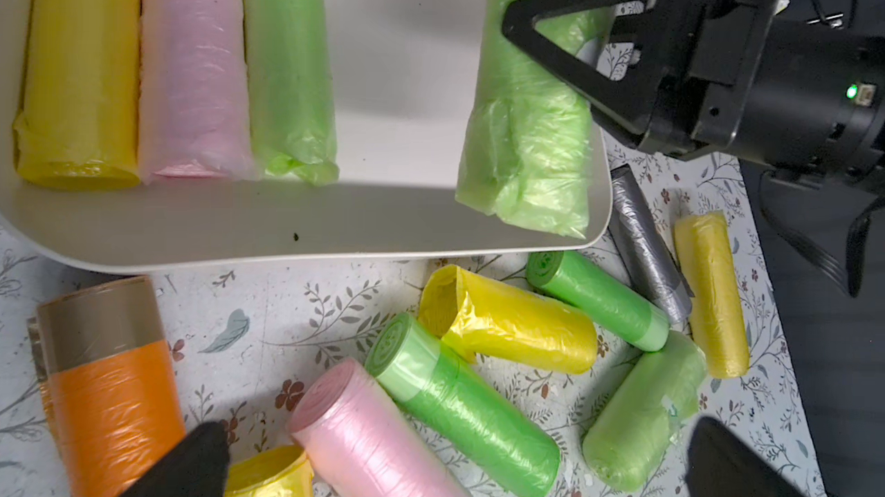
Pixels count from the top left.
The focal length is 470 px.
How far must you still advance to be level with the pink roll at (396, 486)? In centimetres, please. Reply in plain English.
The forward distance from the fingertips along the tool axis to the pink roll at (396, 486) is 8.9 cm.
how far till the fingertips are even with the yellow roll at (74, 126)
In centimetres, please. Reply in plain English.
The along-axis distance from the fingertips to the yellow roll at (74, 126) works out to 13.1 cm.
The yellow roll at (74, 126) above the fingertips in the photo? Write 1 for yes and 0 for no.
1.
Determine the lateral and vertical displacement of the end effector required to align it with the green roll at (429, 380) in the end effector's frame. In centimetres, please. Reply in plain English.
The in-plane displacement from the gripper axis to the green roll at (429, 380) amounts to 1.5 cm to the left and 13.8 cm down.
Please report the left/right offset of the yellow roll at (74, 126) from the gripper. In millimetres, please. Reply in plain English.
I need to move sideways to line up with the yellow roll at (74, 126), and the move is 167 mm to the left.
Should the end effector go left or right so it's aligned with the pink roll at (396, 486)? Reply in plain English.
For alignment with the pink roll at (396, 486), the direction of travel is left.
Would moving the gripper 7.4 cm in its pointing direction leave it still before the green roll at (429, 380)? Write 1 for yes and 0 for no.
1
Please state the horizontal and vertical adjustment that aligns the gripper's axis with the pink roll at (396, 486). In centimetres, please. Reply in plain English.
To center the pink roll at (396, 486) on the tool axis, the gripper moves 3.0 cm to the left and 15.9 cm down.
